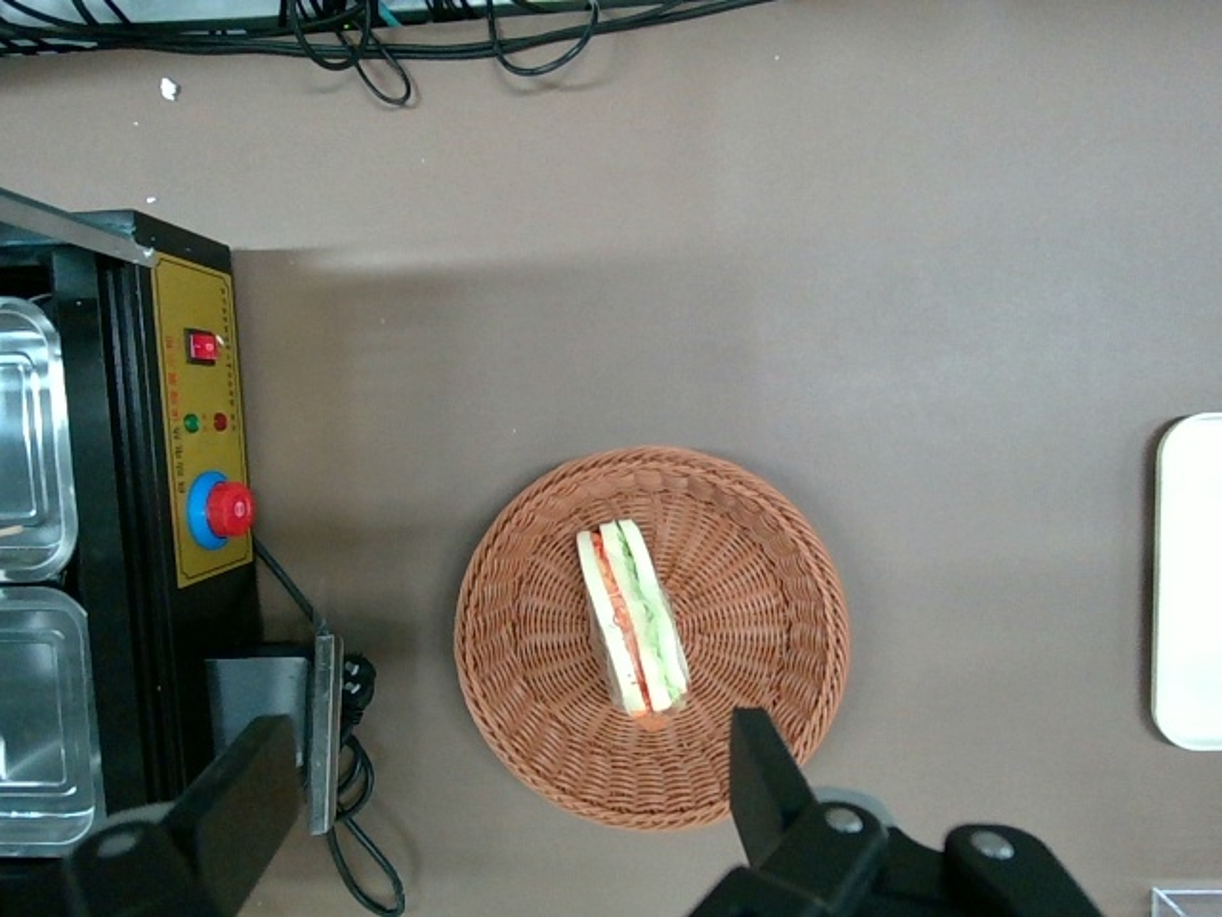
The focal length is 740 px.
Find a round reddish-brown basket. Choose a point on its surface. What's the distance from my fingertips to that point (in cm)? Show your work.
Where the fingertips would meet: at (561, 705), depth ≈ 16.3 cm
Round reddish-brown basket: at (524, 705), depth ≈ 59.2 cm
Ahead = object depth - fingertip depth = 59.2 - 16.3 = 42.9 cm
Right of the fingertips ≈ -6.2 cm
Down from the fingertips ≈ 13.8 cm
Distance = √(ahead² + right² + down²) = √(42.9² + (-6.2)² + 13.8²) = 45.5 cm
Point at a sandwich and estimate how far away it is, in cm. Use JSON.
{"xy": [632, 618], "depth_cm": 51.8}
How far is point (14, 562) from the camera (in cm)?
49.4
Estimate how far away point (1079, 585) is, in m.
0.581
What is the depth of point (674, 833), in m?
0.616
